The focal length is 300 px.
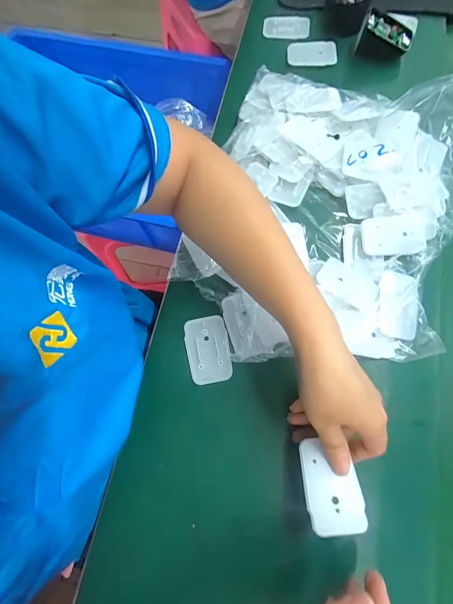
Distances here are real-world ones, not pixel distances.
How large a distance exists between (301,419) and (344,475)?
5.5 cm

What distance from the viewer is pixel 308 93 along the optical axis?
14.80 inches

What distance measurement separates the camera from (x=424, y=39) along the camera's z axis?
45.2 cm

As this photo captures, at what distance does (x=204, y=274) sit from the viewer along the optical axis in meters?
0.329

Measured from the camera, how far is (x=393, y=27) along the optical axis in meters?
0.405

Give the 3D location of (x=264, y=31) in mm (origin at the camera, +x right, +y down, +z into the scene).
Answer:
(59, -414, 455)

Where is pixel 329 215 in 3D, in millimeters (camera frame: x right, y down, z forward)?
(125, -105, 358)

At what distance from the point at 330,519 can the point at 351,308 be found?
0.609 ft

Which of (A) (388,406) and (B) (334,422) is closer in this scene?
(B) (334,422)

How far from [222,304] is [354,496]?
0.210 metres

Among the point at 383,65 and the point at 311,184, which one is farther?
the point at 383,65

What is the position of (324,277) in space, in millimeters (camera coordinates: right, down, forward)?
(104, -26, 318)

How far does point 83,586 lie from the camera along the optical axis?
25.2 centimetres

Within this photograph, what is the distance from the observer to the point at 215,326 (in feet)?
1.064

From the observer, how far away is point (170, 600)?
0.255 meters

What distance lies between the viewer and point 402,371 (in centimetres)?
31.4

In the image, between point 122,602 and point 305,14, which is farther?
point 305,14

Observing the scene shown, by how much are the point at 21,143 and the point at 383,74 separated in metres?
0.500

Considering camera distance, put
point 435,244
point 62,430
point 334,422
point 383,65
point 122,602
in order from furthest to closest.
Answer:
point 383,65 > point 435,244 > point 122,602 > point 334,422 > point 62,430

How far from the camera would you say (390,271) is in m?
0.325

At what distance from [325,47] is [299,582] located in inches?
24.80

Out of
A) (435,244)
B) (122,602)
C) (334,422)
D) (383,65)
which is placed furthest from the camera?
(383,65)

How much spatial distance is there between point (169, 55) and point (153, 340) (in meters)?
0.615
